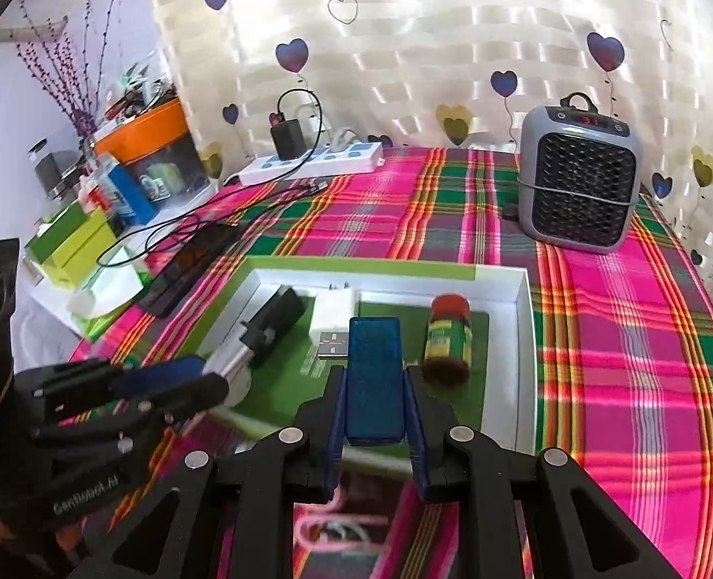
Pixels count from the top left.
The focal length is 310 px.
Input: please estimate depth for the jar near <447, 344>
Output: Close to 0.171 m.
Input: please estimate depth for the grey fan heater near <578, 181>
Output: Close to 0.200 m.
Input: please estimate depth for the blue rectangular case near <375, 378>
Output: Close to 0.113 m.
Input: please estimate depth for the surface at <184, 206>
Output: Close to 0.541 m.
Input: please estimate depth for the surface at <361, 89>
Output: Close to 0.440 m.
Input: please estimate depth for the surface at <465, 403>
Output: Close to 0.173 m.
